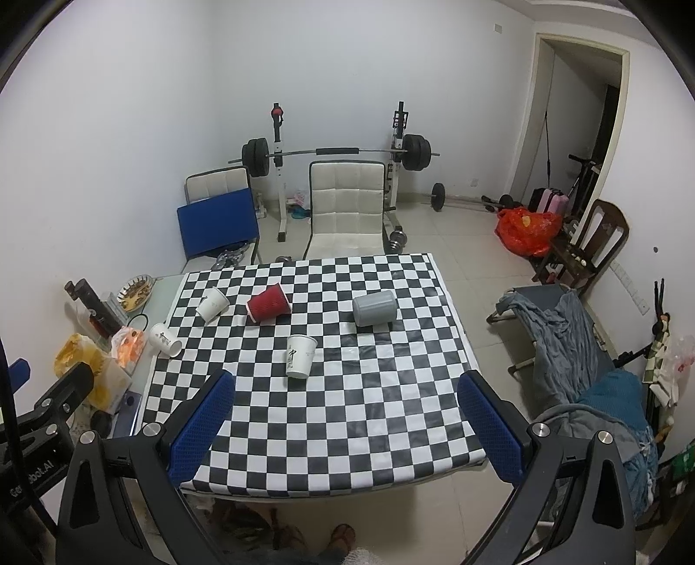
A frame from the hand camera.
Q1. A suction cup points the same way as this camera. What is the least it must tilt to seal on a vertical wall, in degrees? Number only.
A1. 45

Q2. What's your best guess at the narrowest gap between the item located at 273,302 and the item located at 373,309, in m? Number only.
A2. 0.169

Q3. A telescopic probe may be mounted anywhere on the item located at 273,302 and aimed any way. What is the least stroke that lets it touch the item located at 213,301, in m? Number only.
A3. 0.081

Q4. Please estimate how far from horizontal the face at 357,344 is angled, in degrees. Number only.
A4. 0

